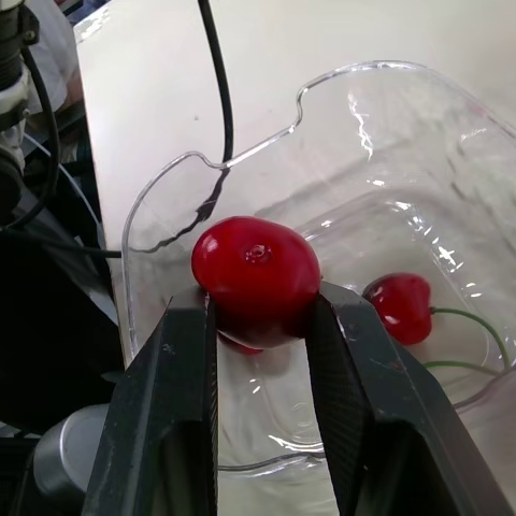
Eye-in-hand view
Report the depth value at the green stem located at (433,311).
Maybe 7.6 in.
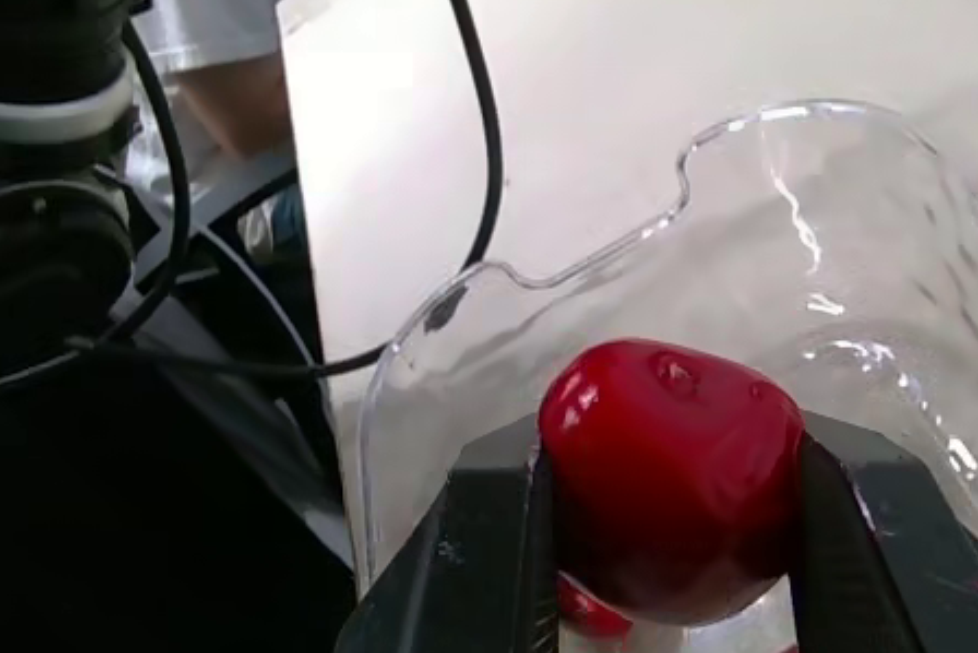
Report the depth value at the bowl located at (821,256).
Maybe 10.6 in.
